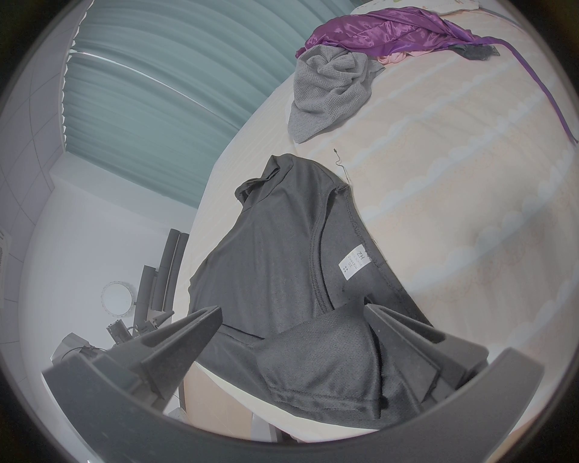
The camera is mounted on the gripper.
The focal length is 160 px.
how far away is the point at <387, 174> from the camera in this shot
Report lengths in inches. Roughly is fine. 6 inches
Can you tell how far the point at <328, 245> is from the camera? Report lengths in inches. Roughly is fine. 7 inches
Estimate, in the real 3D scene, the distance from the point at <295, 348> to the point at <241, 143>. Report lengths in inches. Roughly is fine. 36 inches
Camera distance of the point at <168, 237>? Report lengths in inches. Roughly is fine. 77 inches
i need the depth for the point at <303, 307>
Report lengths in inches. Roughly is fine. 6 inches
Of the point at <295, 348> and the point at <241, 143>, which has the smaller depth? The point at <295, 348>
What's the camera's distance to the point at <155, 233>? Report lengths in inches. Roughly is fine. 74 inches
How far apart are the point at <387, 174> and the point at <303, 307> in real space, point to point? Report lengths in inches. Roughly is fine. 7 inches
